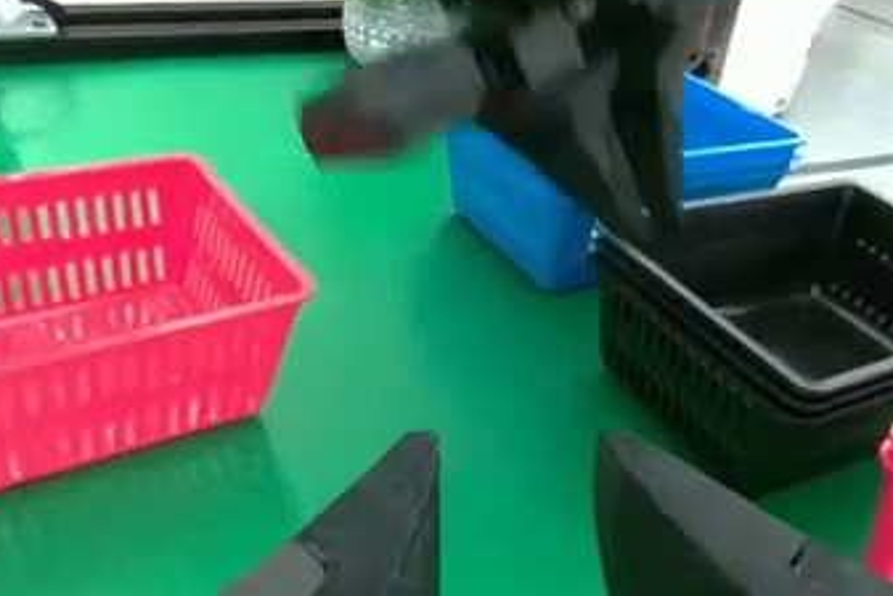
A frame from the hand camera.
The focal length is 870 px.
1. Bucketing x into two bins where bin 0 is the right half, which does the part of the black basket near <843, 298> fall in, column 1 or column 0?
column 0
2. Would the horizontal pixel coordinate of the centre be larger than that of the red basket near <9, 327>?
yes
3. Which direction, right or left, would you tug the black basket near <843, 298> to get it nearer the middle of the image?
left
